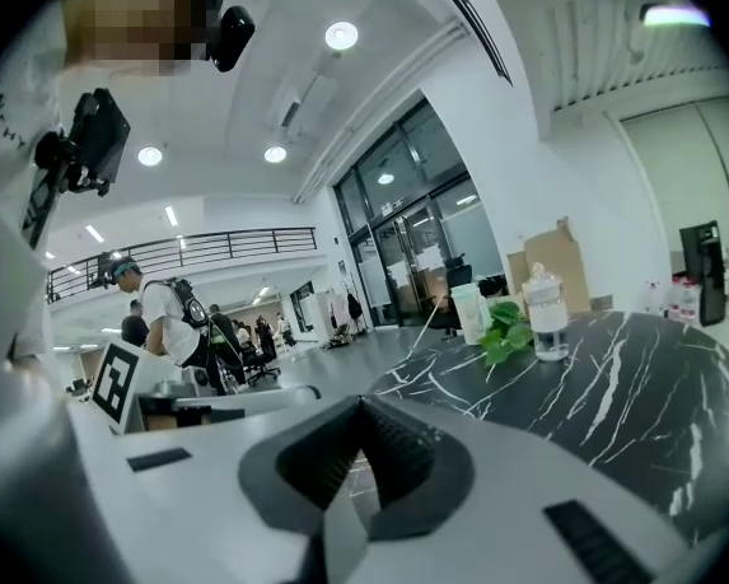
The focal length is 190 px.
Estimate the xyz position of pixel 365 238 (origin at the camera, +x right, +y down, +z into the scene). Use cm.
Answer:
(3.5, -135.0, 477.2)

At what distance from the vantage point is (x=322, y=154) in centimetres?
408.8

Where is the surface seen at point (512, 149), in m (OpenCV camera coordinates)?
(2.063, -2.016, 1.974)

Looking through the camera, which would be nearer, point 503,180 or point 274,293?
point 503,180

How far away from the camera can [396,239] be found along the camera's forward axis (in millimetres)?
4243

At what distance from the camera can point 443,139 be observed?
290.0 centimetres

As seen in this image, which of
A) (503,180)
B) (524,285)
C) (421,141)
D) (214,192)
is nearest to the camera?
(524,285)

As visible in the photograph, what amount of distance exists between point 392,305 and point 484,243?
7.903ft

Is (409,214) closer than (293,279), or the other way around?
(409,214)

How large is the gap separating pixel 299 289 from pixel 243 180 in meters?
3.519

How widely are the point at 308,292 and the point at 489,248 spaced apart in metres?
4.687

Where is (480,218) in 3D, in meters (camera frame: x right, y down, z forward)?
(1.941, -1.253, 2.878)

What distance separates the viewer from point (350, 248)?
16.471 ft

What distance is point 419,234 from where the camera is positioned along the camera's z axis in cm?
384.6

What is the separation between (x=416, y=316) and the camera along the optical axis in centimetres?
416.3

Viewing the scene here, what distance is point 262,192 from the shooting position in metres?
4.821

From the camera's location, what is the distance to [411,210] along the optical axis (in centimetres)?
380.9

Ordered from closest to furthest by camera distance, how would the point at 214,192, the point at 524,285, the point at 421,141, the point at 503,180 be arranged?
the point at 524,285, the point at 503,180, the point at 421,141, the point at 214,192

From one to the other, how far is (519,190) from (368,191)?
335.4 centimetres

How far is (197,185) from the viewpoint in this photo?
11.862ft

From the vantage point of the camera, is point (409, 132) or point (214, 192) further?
point (214, 192)

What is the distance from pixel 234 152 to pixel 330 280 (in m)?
4.129

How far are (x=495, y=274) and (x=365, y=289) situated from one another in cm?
311.6
